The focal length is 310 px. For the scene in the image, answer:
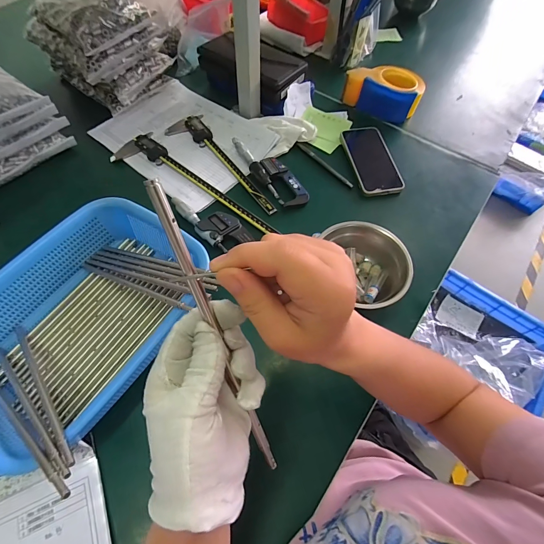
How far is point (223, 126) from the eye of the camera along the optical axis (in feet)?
1.88

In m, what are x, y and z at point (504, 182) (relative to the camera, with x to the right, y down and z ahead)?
(0.987, -0.380, 1.307)

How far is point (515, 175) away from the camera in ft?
4.29

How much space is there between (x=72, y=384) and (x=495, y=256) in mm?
1526

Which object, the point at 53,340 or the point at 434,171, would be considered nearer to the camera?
the point at 53,340

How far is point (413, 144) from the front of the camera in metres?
0.57

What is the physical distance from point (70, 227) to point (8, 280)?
9.2cm

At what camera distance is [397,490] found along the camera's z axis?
9.52 inches

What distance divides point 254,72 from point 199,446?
1.806 ft

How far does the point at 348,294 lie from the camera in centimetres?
16.2

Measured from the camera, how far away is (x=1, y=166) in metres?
0.49

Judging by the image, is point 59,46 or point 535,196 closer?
point 59,46

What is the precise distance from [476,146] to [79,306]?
2.322ft

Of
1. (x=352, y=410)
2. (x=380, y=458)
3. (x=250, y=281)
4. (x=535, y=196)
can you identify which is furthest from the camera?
(x=535, y=196)

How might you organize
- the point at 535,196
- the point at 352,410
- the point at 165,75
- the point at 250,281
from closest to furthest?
the point at 250,281 → the point at 352,410 → the point at 165,75 → the point at 535,196

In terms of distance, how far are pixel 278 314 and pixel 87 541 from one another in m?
0.32

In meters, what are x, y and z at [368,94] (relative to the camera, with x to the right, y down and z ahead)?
(0.185, -0.339, 0.588)

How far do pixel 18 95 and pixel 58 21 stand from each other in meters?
0.16

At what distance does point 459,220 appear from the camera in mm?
496

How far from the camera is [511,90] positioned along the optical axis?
632 mm

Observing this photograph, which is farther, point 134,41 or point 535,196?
point 535,196

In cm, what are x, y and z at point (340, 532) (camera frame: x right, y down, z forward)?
(5.2, 19.6, 23.1)

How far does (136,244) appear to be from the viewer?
456 millimetres
